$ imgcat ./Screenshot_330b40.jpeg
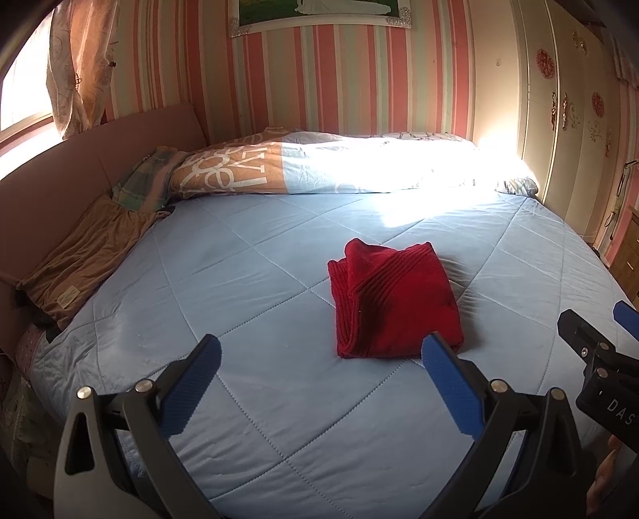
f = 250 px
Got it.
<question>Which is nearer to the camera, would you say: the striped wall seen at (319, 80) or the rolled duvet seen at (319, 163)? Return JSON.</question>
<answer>{"result": "rolled duvet"}</answer>
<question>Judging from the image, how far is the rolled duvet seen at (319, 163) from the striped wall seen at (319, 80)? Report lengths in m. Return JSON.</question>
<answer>{"result_m": 1.035}</answer>
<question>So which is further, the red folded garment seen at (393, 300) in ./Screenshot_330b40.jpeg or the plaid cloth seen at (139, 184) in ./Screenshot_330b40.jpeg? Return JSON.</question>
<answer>{"result": "plaid cloth"}</answer>
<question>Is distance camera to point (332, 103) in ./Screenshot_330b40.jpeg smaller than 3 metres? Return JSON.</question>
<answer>{"result": true}</answer>
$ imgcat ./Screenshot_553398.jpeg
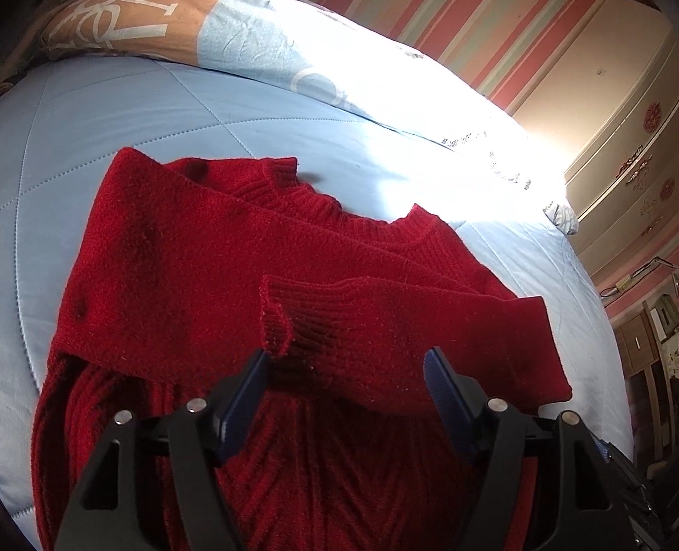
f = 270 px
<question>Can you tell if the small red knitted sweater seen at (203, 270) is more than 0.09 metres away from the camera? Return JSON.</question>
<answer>{"result": true}</answer>
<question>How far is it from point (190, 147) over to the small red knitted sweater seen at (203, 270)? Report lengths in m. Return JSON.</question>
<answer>{"result_m": 0.157}</answer>
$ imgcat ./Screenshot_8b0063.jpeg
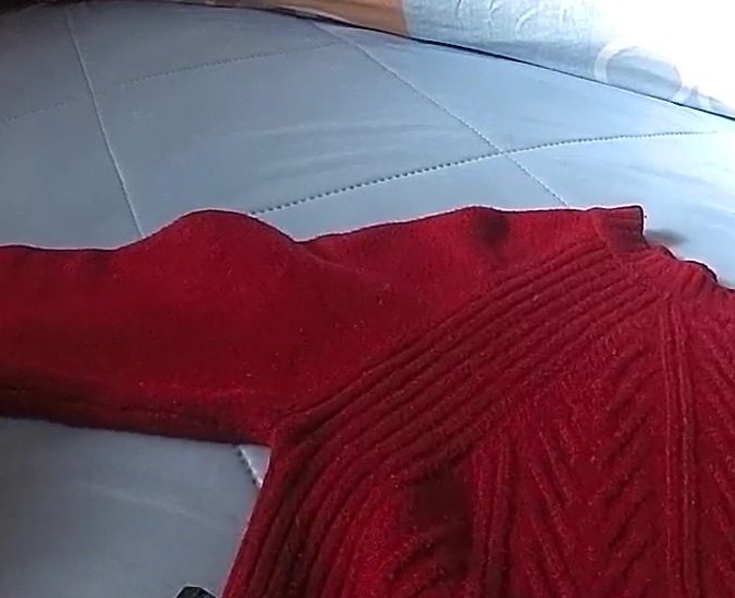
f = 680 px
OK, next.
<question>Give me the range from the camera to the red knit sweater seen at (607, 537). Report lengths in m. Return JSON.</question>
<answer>{"result_m": 0.222}</answer>
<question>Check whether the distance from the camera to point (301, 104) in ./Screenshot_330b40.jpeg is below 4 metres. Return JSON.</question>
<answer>{"result": true}</answer>
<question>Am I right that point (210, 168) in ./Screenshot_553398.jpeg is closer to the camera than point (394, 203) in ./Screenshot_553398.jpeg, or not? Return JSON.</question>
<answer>{"result": true}</answer>
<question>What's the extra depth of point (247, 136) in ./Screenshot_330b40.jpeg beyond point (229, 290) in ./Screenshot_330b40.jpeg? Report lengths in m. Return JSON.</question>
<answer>{"result_m": 0.990}</answer>
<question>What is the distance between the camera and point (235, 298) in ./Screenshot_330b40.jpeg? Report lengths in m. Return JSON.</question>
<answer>{"result_m": 0.481}</answer>
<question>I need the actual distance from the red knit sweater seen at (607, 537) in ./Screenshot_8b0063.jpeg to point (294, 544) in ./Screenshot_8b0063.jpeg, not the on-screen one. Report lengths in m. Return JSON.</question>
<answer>{"result_m": 0.113}</answer>
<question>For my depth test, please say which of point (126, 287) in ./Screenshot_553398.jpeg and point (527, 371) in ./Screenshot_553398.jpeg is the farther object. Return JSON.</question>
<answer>{"result": "point (527, 371) in ./Screenshot_553398.jpeg"}</answer>
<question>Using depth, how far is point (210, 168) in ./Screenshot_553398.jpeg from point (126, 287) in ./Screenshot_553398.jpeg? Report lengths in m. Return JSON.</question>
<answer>{"result_m": 0.133}</answer>
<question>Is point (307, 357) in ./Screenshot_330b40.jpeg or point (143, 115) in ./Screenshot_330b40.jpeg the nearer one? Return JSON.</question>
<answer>{"result": "point (307, 357) in ./Screenshot_330b40.jpeg"}</answer>
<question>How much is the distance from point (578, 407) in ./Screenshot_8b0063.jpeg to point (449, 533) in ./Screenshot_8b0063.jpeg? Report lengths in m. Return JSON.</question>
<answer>{"result_m": 0.086}</answer>
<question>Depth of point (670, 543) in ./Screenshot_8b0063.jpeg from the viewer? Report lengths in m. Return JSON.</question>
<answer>{"result_m": 0.220}</answer>
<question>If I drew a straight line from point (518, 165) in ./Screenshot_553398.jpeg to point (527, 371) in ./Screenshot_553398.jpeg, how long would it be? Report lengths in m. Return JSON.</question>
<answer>{"result_m": 0.561}</answer>
